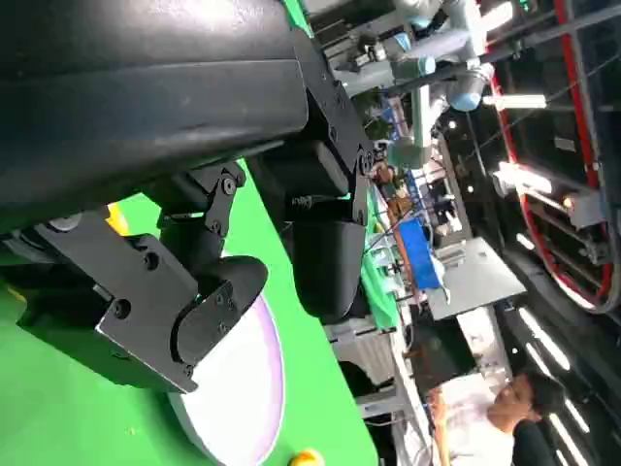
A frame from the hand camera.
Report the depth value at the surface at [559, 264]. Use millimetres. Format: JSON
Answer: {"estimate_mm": 5455}
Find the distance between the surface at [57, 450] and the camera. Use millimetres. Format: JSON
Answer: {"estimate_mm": 195}
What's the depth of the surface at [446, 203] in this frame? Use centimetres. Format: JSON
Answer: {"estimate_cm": 562.3}
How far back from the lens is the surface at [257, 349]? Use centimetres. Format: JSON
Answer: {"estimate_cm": 43.8}
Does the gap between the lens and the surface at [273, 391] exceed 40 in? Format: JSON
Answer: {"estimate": false}
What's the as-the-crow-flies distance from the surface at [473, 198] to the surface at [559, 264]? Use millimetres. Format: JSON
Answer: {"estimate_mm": 1533}
